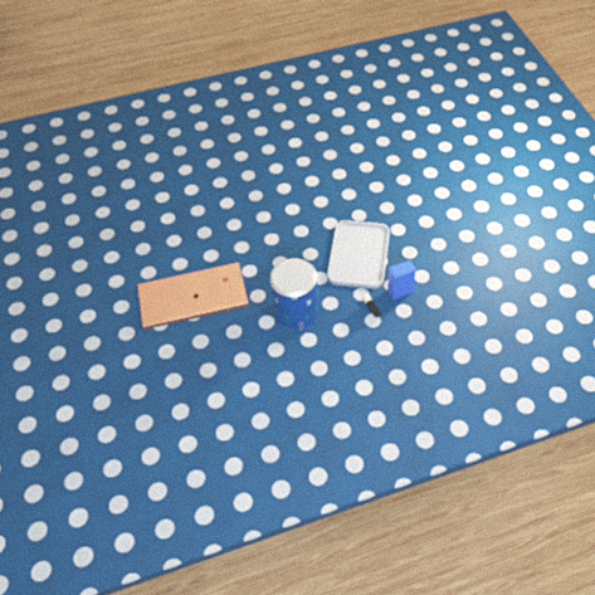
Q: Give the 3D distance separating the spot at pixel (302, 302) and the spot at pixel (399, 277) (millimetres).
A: 171 millimeters
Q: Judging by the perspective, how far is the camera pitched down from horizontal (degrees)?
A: 56°
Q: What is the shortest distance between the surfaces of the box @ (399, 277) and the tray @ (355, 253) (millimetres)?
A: 13 millimeters
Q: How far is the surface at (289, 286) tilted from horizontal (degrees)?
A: 2°
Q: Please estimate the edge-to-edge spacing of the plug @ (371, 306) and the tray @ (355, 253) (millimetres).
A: 18 millimeters
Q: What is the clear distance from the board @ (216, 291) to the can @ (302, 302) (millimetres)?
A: 50 millimeters
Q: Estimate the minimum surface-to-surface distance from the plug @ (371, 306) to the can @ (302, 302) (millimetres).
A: 77 millimeters
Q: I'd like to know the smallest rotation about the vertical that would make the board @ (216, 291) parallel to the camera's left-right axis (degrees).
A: 13°
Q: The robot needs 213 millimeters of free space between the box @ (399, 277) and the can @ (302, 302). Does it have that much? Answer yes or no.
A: No
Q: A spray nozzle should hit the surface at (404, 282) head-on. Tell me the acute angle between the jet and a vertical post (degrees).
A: 90°
